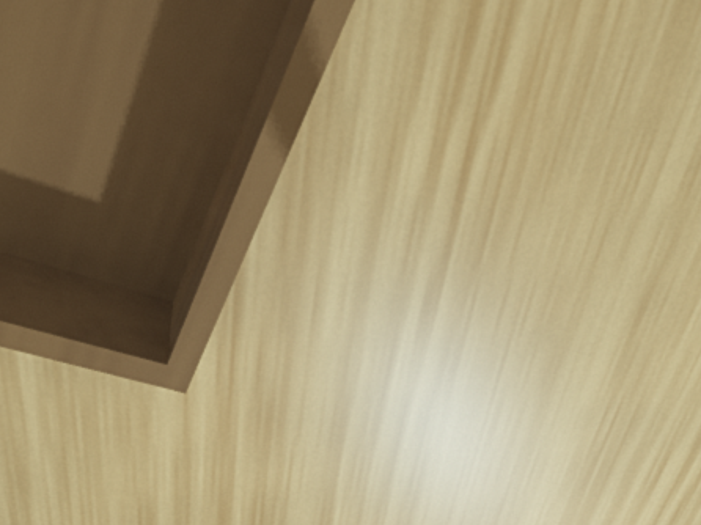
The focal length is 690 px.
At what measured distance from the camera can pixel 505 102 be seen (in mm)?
112

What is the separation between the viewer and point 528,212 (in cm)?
12.3

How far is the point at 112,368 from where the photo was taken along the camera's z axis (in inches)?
3.89

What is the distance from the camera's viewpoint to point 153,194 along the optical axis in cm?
10.6

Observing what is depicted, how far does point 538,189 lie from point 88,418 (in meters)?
0.093

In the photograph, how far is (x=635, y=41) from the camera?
111mm

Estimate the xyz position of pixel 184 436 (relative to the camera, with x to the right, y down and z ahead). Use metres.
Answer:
(-0.033, 0.035, 0.134)

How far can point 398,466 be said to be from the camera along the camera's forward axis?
5.83 inches

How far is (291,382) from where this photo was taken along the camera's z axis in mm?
132

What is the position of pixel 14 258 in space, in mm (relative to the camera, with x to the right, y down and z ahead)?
(-54, -1, 106)

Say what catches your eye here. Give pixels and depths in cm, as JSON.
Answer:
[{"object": "tray", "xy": [54, 110], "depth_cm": 9.7}]

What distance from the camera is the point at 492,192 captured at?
120mm

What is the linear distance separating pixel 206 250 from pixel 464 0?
0.053m
